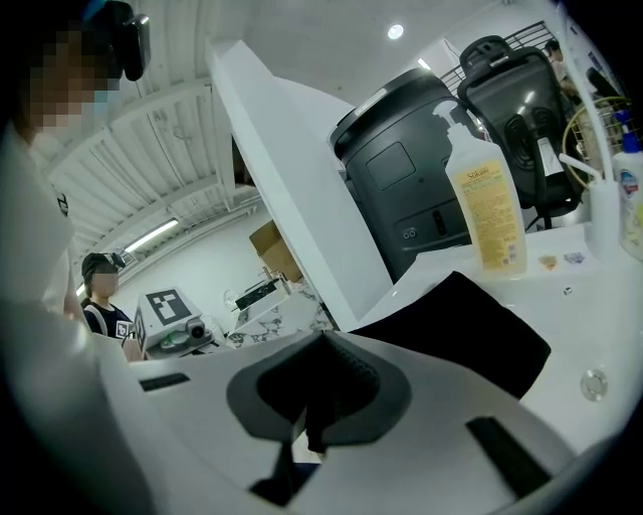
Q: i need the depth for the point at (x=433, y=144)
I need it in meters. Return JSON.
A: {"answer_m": 0.345}
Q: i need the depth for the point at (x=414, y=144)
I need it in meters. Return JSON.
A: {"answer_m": 0.380}
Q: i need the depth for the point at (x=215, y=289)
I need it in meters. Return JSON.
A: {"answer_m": 3.111}
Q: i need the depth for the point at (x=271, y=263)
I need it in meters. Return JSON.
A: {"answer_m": 1.581}
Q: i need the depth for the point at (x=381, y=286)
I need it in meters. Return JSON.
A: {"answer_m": 0.592}
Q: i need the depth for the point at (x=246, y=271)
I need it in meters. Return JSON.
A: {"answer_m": 3.437}
